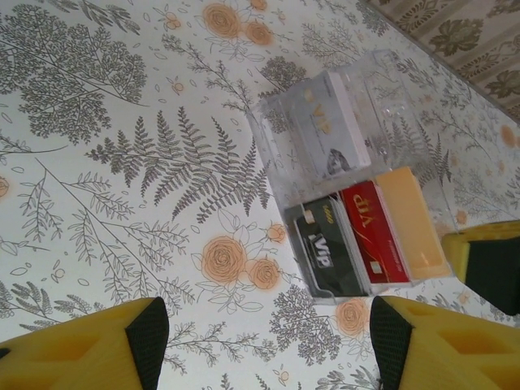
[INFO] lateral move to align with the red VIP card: 10.0 centimetres to the right
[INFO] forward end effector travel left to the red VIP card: 15.1 centimetres
